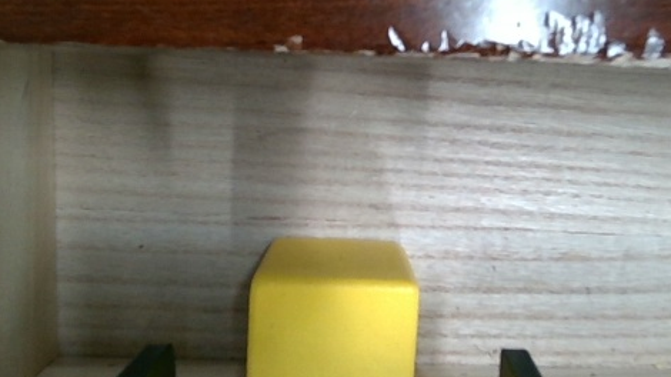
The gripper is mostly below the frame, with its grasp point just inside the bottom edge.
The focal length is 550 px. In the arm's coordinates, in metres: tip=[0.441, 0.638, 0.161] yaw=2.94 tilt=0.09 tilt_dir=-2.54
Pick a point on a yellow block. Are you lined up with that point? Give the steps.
Yellow block: at (333, 302)
Spot straight below the gripper: (342, 360)
Gap right in the image ≈ -0.003 m
Gap up in the image ≈ 0.018 m
Image right, in the arm's axes = (cos(yaw), sin(yaw)) = (cos(2.94), sin(2.94)) = (-0.980, 0.200)
Image up, in the arm's axes = (-sin(yaw), cos(yaw)) = (-0.200, -0.980)
Move = gap right × image right + gap up × image up = -0.003 × (-0.980, 0.200) + 0.018 × (-0.200, -0.980) = (-0.001, -0.018) m
New position = tip + move = (0.441, 0.638) + (-0.001, -0.018) = (0.440, 0.620) m
Distance to move = √((-0.001)² + (-0.018)²) = 0.018 m
Lined up (within 0.02 m)? 0.018 < 0.02, so yes
